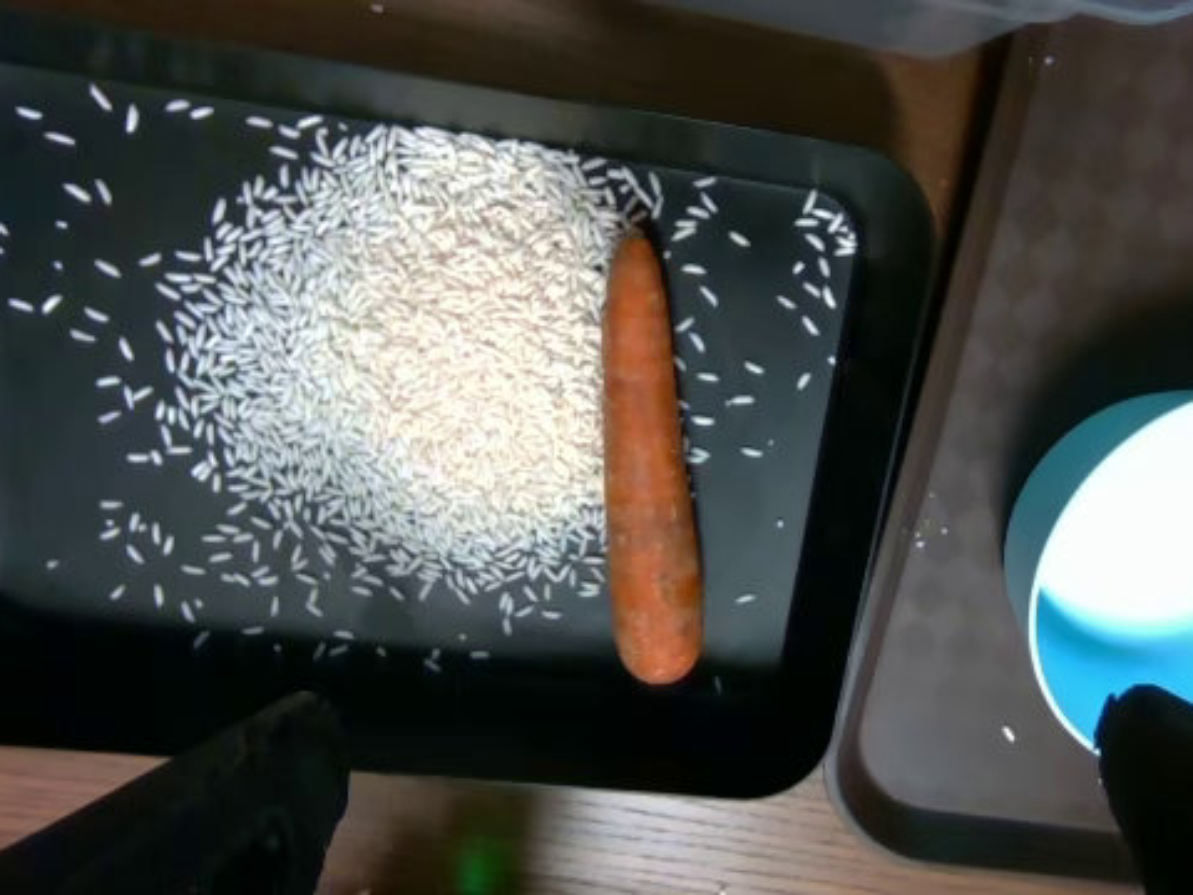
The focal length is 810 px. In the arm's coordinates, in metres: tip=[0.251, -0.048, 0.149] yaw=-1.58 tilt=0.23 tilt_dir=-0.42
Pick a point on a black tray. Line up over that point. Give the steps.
Black tray: at (73, 674)
Spot straight below the gripper: (669, 450)
Offset right in the picture ≈ -0.183 m
Offset up in the picture ≈ -0.075 m
Picture right, in the arm's axes = (cos(yaw), sin(yaw)) = (cos(-1.58), sin(-1.58)) = (-0.009, -1.000)
Picture up, in the arm's axes = (-sin(yaw), cos(yaw)) = (1.000, -0.009)
Move = offset right · picture right + offset up · picture up = -0.183 · (-0.009, -1.000) + (-0.075) · (1.000, -0.009) = (-0.073, 0.184) m
Target = tip + move = (0.251, -0.048) + (-0.073, 0.184) = (0.178, 0.136) m
Distance to move = √((-0.073)² + 0.184²) = 0.198 m
Lined up already (within 0.02 m)? 0.198 ≥ 0.02, so no
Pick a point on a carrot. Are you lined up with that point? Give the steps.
Carrot: at (652, 538)
Spot straight below the gripper: (669, 450)
Offset right in the picture ≈ -0.005 m
Offset up in the picture ≈ -0.025 m
Picture right, in the arm's axes = (cos(yaw), sin(yaw)) = (cos(-1.58), sin(-1.58)) = (-0.009, -1.000)
Picture up, in the arm's axes = (-sin(yaw), cos(yaw)) = (1.000, -0.009)
Move = offset right · picture right + offset up · picture up = -0.005 · (-0.009, -1.000) + (-0.025) · (1.000, -0.009) = (-0.025, 0.005) m
Target = tip + move = (0.251, -0.048) + (-0.025, 0.005) = (0.226, -0.043) m
Distance to move = √((-0.025)² + 0.005²) = 0.025 m
Lined up (within 0.02 m)? 0.025 ≥ 0.02, so no
